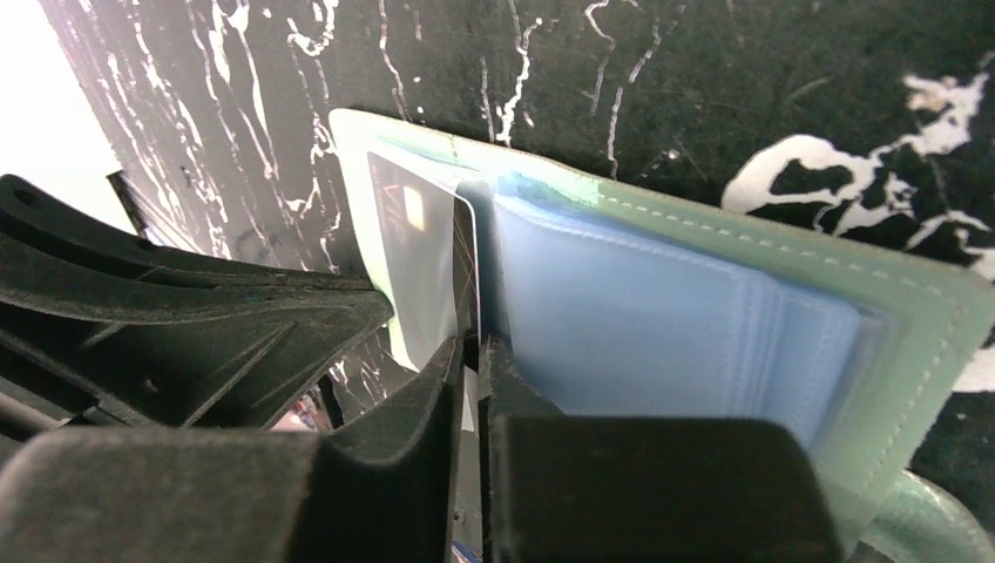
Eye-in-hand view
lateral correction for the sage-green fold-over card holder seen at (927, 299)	Right 2.6in.
